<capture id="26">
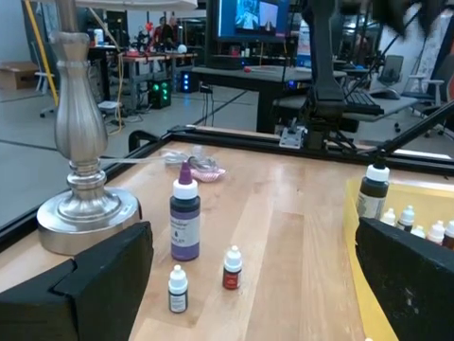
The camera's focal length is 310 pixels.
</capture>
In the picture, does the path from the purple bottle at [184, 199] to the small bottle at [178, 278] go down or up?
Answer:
Down.
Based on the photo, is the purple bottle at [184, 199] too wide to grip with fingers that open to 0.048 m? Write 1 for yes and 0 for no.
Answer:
0
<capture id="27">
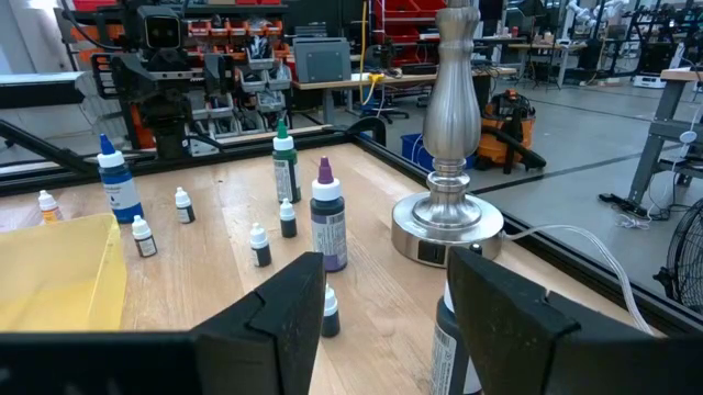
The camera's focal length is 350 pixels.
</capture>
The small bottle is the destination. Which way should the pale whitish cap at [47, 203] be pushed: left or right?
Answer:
Right.
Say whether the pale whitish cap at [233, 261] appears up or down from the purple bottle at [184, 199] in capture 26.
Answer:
Down.
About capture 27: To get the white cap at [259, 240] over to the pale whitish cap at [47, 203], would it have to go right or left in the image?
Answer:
Left.
